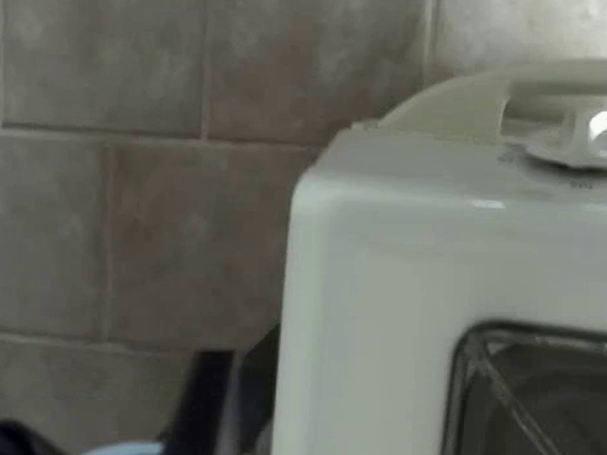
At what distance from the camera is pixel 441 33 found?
3.285 ft

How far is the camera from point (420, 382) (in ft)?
1.249

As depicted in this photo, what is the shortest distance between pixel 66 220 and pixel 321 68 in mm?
338

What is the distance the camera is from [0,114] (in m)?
1.095

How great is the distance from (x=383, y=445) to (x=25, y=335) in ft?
2.706

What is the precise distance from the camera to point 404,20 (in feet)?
3.298

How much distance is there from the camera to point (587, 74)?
1.522ft

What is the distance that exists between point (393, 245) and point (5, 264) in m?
0.839

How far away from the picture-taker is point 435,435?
384mm

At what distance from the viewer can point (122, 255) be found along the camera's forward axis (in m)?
1.093

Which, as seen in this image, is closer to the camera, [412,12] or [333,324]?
[333,324]

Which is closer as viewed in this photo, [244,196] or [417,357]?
[417,357]

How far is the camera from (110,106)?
107.1 cm

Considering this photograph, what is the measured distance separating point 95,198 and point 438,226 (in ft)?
2.548

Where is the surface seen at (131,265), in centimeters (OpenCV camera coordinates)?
(-19.5, 4.4, 109.3)

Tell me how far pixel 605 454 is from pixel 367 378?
0.099 metres

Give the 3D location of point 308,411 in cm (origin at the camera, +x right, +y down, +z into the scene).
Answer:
(0.2, 7.4, 38.5)

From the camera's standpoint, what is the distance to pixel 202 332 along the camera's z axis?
1.091m

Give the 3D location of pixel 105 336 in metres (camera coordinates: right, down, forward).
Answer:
(-0.229, 0.127, 1.111)

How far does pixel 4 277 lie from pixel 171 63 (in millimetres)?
320
